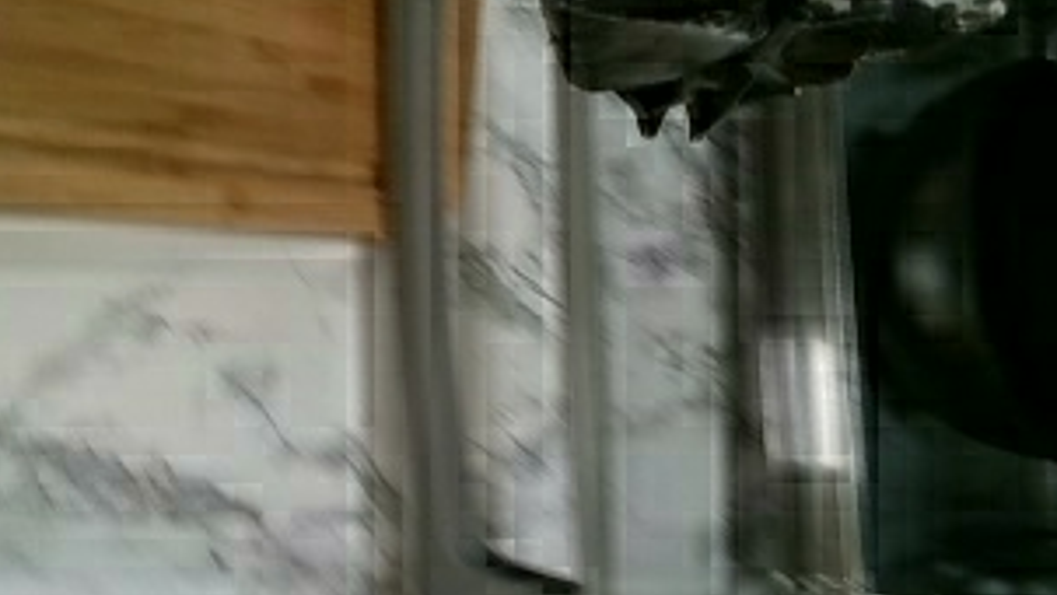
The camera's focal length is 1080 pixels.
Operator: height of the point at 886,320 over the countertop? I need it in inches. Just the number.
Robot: 2.2
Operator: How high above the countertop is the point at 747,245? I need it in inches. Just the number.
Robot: 0.0
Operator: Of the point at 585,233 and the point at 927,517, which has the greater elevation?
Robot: point at 585,233
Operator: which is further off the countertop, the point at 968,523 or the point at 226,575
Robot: point at 968,523
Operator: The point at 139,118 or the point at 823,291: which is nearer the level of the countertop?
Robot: point at 139,118
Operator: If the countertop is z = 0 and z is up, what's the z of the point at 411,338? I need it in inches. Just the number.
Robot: 1.2
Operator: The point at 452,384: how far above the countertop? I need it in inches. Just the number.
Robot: 1.4
